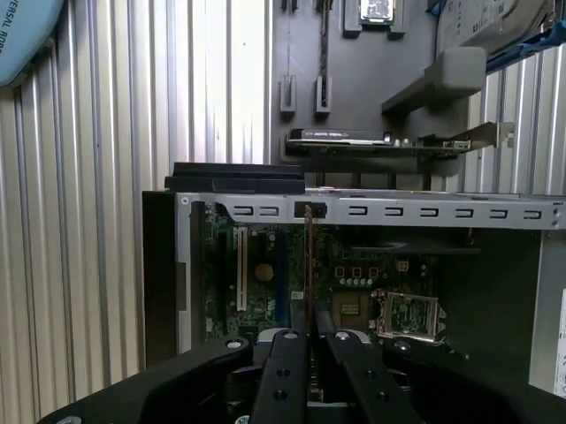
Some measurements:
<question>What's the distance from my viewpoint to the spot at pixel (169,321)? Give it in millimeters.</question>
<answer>217 millimeters.</answer>
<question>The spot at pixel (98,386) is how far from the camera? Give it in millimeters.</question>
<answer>394 millimeters.</answer>
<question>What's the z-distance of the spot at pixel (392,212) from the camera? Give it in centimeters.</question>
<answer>21.2 centimeters.</answer>
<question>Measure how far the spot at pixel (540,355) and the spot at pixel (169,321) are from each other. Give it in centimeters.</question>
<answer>25.4 centimeters.</answer>
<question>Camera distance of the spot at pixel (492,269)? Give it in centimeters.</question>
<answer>28.6 centimeters.</answer>
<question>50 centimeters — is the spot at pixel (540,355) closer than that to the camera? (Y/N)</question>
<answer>Y.</answer>
